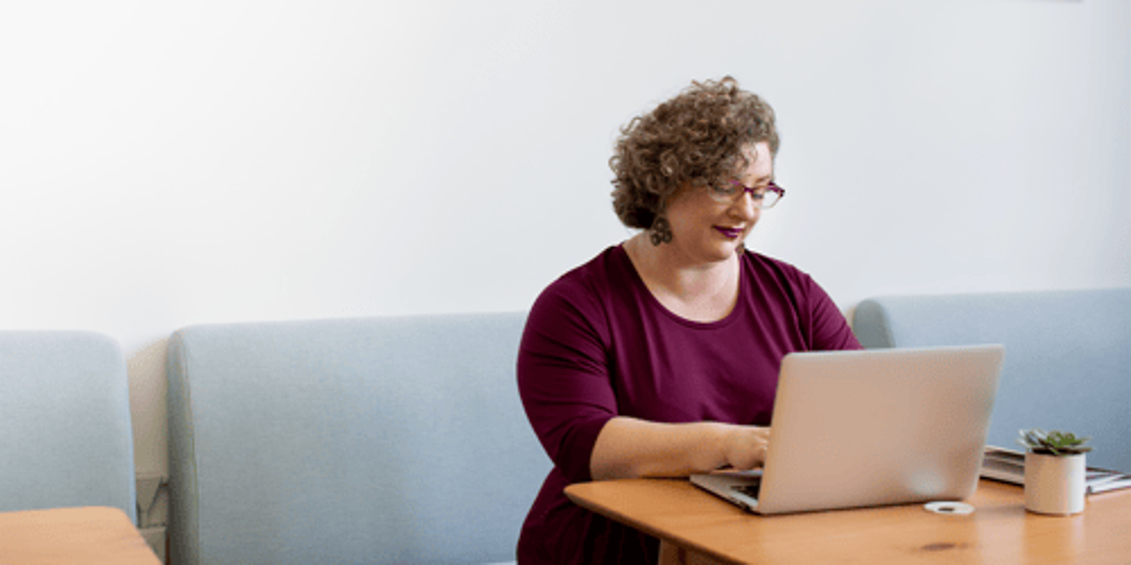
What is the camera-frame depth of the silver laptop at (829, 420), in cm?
122.2
